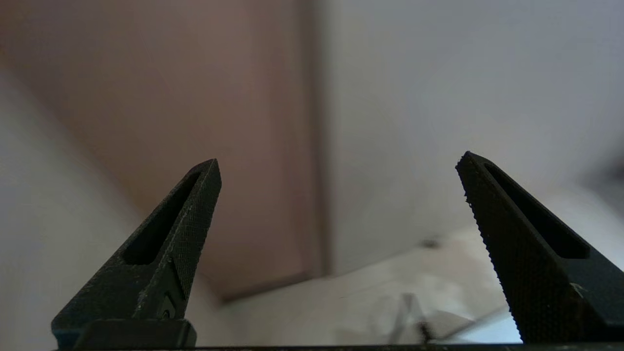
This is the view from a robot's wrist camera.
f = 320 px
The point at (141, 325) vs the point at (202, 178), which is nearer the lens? The point at (141, 325).
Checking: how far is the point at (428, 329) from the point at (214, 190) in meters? 0.833 m or so.
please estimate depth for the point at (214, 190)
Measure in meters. About 0.122 m.
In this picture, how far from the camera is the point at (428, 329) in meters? The depth is 0.788 m.
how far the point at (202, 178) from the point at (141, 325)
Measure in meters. About 0.062 m apart.
